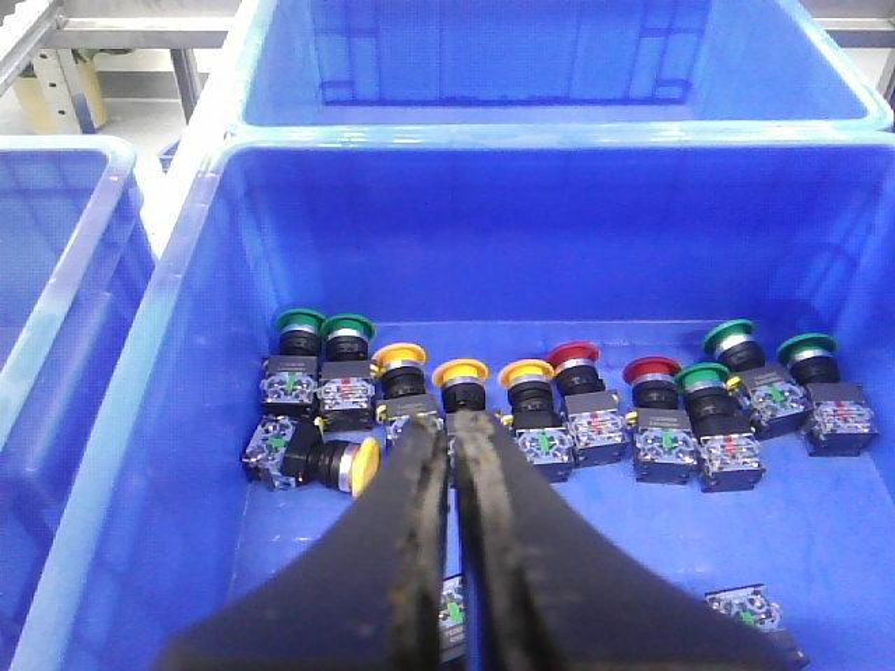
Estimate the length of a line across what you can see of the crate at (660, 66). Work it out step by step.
Actual size ≈ 42.2 cm
Edges: (238, 66), (853, 66)
Size in pixels = 853 - 238 = 615 px
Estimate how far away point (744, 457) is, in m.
0.417
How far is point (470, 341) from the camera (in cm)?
50.5
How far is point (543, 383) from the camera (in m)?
0.449
